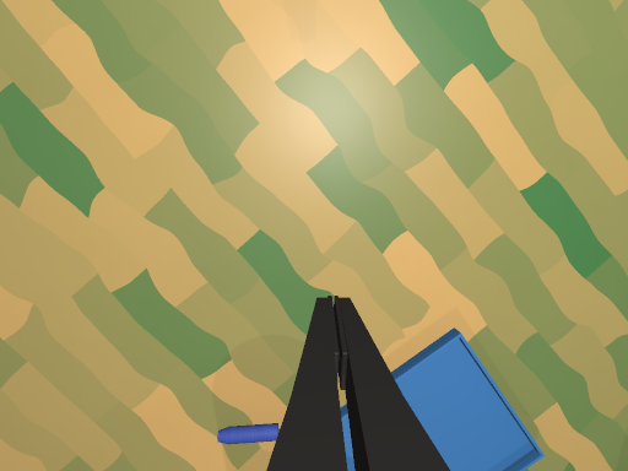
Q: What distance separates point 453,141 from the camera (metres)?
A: 0.230m
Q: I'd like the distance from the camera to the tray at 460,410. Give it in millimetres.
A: 247mm
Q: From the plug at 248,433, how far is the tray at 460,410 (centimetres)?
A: 15.3cm
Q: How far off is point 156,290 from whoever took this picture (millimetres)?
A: 228mm
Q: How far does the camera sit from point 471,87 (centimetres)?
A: 22.7cm
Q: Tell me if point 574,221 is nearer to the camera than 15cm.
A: nope
